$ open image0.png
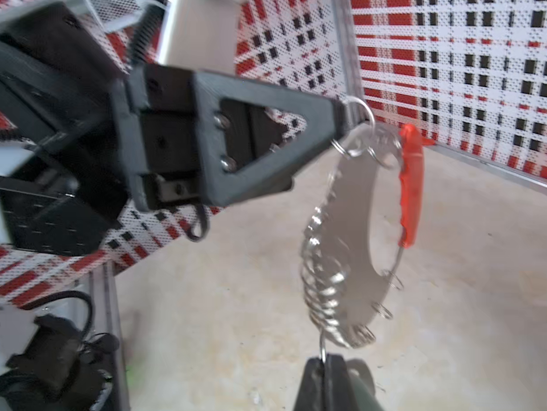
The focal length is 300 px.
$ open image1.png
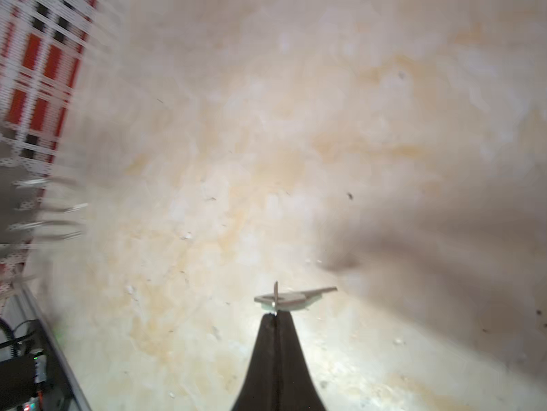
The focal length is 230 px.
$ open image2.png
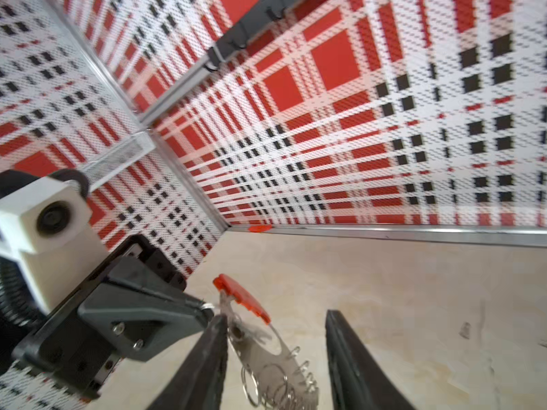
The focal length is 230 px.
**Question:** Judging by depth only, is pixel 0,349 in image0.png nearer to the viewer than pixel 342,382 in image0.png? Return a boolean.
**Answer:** false

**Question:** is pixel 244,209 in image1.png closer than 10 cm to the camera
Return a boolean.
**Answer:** false

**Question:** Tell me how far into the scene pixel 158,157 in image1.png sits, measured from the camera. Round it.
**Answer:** 30 cm or so.

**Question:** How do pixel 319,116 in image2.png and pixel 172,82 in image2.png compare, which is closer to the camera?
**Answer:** Looks like pixel 319,116 in image2.png.

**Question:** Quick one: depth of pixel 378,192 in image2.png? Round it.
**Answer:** Around 51 cm.

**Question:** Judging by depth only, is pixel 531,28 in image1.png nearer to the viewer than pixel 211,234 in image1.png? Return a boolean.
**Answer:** true

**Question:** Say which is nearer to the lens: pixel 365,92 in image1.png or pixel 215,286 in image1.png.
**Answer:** I'd say pixel 365,92 in image1.png.

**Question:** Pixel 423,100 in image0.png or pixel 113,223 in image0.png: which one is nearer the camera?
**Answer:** Going with pixel 113,223 in image0.png.

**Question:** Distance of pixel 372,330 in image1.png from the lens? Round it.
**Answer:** 14 cm.

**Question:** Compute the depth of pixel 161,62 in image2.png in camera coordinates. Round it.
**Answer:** Maybe 56 cm.

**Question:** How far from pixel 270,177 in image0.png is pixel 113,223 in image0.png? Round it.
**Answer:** Somewhere around 16 cm.

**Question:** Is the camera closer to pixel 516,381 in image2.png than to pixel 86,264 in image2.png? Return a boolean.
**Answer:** false

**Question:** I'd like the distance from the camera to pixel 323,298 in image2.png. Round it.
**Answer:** 47 cm or so.

